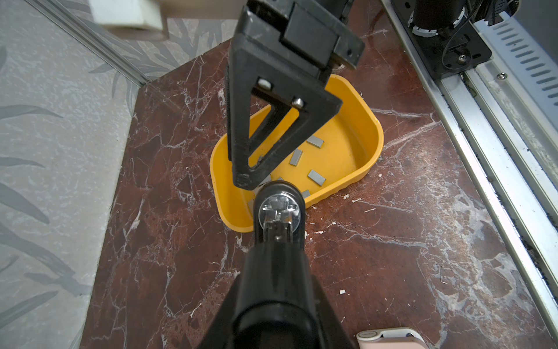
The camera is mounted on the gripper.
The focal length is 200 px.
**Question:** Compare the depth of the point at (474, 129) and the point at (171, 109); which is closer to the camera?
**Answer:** The point at (474, 129).

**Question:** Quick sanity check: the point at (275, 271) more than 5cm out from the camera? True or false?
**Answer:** True.

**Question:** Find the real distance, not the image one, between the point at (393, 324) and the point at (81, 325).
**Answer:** 61.2cm.

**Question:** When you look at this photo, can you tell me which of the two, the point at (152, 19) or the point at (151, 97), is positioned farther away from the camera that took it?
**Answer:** The point at (151, 97).

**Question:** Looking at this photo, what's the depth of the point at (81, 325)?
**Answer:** 42.4cm.

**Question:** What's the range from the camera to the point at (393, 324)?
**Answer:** 22.5cm.

